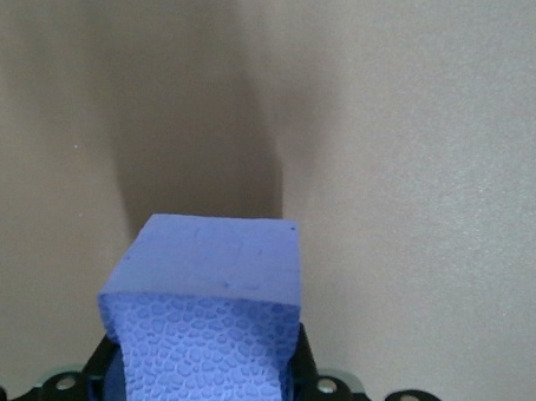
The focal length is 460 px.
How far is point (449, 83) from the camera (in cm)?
17.4
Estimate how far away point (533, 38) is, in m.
0.163
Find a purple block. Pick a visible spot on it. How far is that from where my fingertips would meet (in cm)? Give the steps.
Where the fingertips would meet: at (208, 359), depth ≈ 16.4 cm
Purple block: at (198, 302), depth ≈ 12.7 cm
Ahead = object depth - fingertip depth = 12.7 - 16.4 = -3.7 cm
Right of the fingertips ≈ 0.0 cm
Down from the fingertips ≈ -3.0 cm
Distance = sqrt(ahead^2 + right^2 + down^2) = sqrt((-3.7)^2 + 0.0^2 + (-3.0)^2) = 4.8 cm
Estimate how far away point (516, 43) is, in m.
0.165
